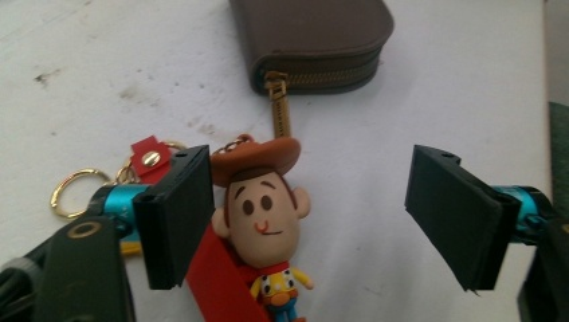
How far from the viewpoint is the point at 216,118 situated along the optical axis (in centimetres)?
15.0

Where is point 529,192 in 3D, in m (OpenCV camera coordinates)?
(0.060, 0.008, 0.070)

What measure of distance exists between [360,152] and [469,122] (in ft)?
0.22

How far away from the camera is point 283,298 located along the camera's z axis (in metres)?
0.09

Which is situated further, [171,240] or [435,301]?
[435,301]

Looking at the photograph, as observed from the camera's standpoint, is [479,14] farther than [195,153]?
Yes

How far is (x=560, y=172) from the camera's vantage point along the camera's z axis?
0.15 metres

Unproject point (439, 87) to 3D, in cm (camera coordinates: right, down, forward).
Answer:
(9.1, -4.3, 17.1)

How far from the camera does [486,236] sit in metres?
0.07

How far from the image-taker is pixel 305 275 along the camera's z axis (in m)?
0.10

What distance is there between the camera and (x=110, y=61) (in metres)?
0.17

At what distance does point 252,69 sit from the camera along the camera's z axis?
0.14 metres

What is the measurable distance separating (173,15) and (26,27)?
0.293ft

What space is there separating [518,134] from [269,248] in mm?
149

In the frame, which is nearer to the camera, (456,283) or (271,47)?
(456,283)

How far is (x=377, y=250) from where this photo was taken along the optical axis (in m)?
0.12

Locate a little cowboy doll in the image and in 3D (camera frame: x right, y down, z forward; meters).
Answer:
[265,222], at (-0.007, 0.020, 0.096)

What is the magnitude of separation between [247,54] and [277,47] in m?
0.02
